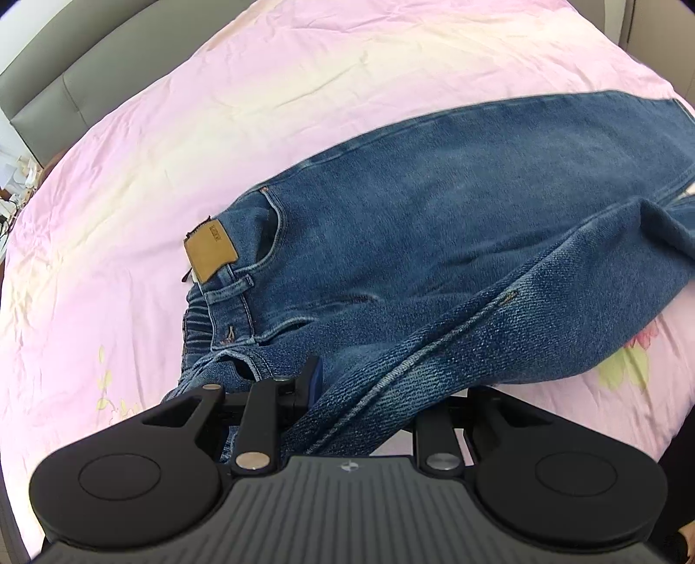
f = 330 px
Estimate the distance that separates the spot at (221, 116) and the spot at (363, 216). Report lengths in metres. 0.389
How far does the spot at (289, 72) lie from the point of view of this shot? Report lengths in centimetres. 50.1
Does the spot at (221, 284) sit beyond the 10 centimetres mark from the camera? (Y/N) Y
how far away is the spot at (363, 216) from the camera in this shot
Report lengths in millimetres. 299
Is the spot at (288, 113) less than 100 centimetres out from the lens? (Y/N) Y
